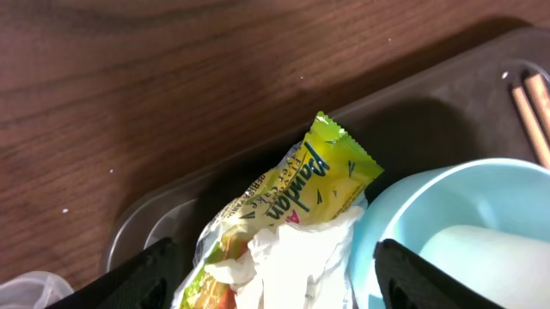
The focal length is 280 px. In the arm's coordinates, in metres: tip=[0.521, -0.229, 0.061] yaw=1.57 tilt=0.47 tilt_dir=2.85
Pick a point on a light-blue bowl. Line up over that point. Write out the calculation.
Light-blue bowl: pixel (487, 193)
Where the gripper would land: (268, 234)
Error right in the image: about 0.127 m
Error up in the image: about 0.012 m
Image right, in the arm's axes = (cos(yaw), sin(yaw)) = (cos(1.57), sin(1.57)) = (0.001, 1.000)
Image up, in the arm's axes = (-sin(yaw), cos(yaw)) = (-1.000, 0.001)
Move = error right * image right + error up * image up = 0.127 * (0.001, 1.000) + 0.012 * (-1.000, 0.001) = (-0.012, 0.127) m
New position = tip + move = (0.521, -0.229) + (-0.012, 0.127) = (0.509, -0.102) m
Distance to move = sqrt((-0.012)^2 + 0.127^2) = 0.128 m
Already lined up (within 0.02 m)? 0.128 >= 0.02, so no
